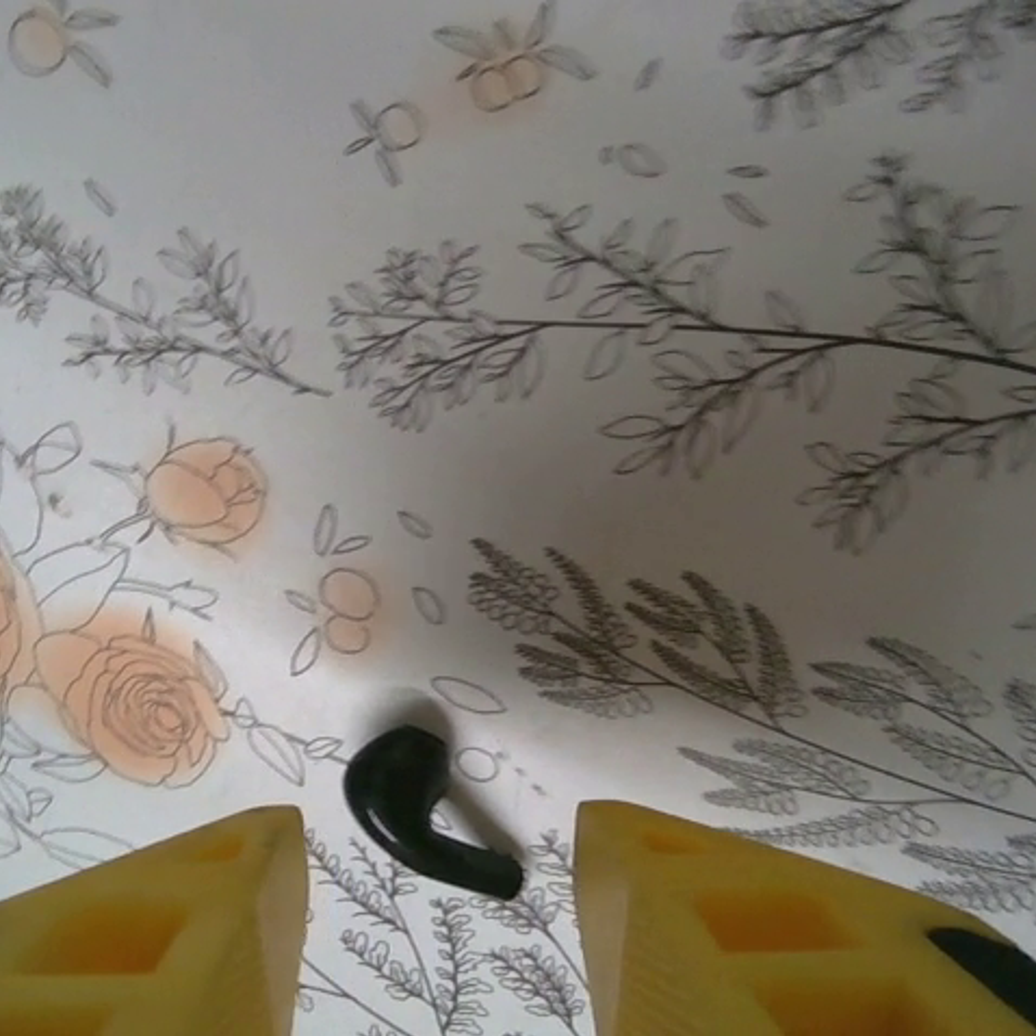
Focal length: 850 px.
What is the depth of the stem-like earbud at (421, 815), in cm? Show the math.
True size ≈ 2.6 cm
Edges: (375, 740), (467, 889)
Size in the image = √((467 − 375)² + (889 − 740)²) = 175 px
Distance = focal length × true size / size in the image = 850 × 2.6 / 175 = 12.6 cm
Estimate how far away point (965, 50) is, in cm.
9.4
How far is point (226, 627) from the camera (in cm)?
13.1
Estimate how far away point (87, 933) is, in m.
0.071
